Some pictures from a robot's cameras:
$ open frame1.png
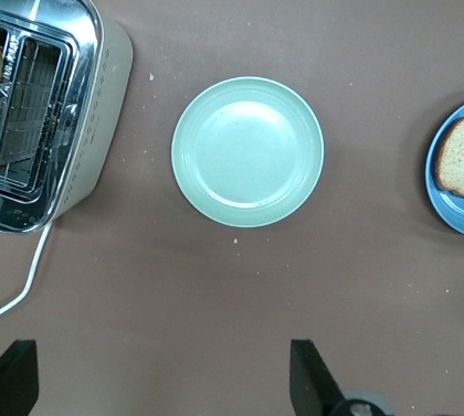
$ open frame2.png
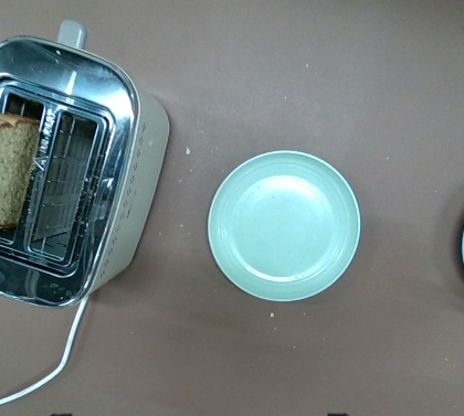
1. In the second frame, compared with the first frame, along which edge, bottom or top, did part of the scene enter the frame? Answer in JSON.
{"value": "top"}
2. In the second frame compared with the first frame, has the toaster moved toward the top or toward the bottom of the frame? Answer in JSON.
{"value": "toward the bottom"}
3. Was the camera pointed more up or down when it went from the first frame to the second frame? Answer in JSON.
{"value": "up"}
